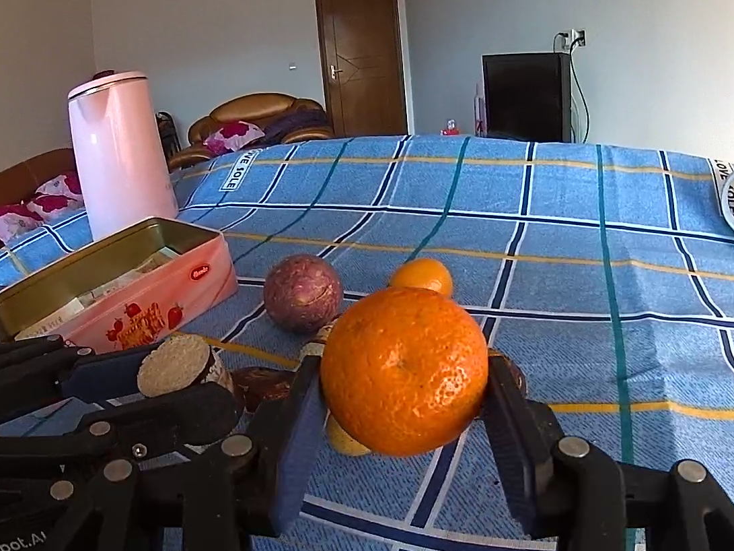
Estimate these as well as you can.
Query: narrower than 8.8 centimeters, the orange @ 405,355? Return a boolean.
Result: True
Query: Depth of the pink kettle from the viewer in centimeters?
Result: 42.7
